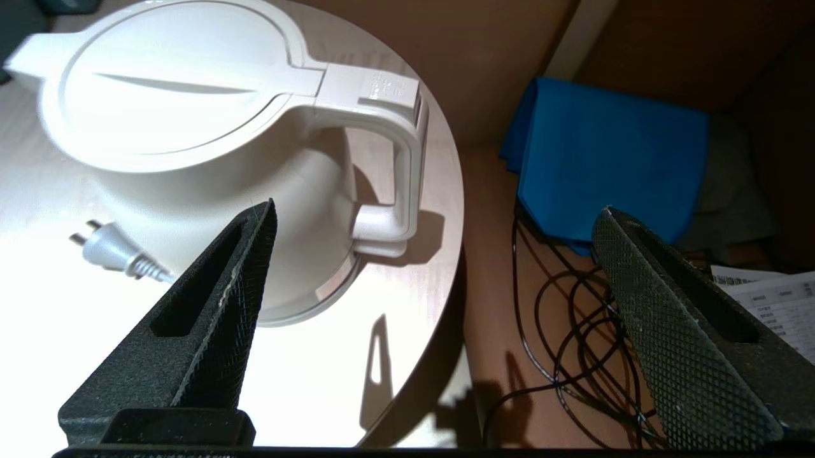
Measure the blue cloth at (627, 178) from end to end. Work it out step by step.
Physical span ~ 32.0 cm
Edge pixels: (501, 151), (697, 194)
Apparent span = sqrt((697 - 501)**2 + (194 - 151)**2) = 201 px
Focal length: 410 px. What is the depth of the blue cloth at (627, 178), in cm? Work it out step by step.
Distance from the camera = focal length * physical span / apparent span = 410 * 32.0 / 201 = 65.3 cm
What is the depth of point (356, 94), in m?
0.168
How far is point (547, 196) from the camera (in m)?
0.612
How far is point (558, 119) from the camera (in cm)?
61.1
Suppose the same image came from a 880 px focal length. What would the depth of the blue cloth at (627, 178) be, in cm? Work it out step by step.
Distance from the camera = focal length * physical span / apparent span = 880 * 32.0 / 201 = 140.1 cm
